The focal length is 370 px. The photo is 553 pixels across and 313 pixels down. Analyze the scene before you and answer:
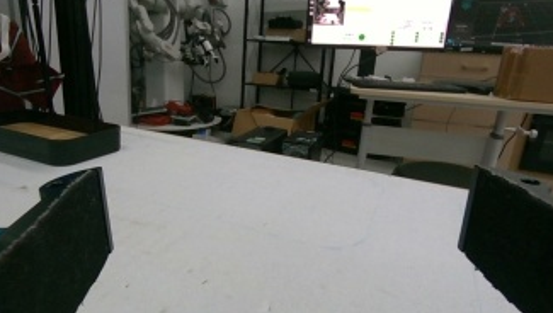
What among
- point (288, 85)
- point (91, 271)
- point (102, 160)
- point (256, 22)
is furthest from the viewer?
point (256, 22)

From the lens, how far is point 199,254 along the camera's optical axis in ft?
0.797

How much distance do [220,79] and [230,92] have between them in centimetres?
16.7

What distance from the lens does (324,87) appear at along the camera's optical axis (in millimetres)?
3184

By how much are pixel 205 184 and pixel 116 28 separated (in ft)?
7.402

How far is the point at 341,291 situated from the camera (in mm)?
219

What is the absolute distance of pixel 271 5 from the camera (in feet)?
10.837

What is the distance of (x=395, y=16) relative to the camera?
165.9cm

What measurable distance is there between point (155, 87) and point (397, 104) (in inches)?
74.97

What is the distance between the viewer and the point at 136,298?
0.195m

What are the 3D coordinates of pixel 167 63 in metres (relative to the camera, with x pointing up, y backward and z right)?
(0.757, -2.970, -0.893)

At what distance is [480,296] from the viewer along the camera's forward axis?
0.744 ft

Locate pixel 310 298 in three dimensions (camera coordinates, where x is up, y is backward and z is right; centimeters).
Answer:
(-8.1, -21.1, 1.9)

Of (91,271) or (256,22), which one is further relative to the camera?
(256,22)

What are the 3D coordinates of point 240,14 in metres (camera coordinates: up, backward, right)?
(1.286, -3.360, -0.332)

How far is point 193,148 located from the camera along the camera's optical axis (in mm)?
487

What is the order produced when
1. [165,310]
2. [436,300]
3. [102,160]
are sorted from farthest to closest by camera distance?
[102,160] → [436,300] → [165,310]

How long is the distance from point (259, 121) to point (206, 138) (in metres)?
0.458

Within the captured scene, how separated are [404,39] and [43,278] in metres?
1.813

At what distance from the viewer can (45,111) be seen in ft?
1.691

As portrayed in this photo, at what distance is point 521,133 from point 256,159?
6.072 ft

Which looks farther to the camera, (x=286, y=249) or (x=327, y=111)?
(x=327, y=111)

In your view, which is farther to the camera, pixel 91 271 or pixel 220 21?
pixel 220 21
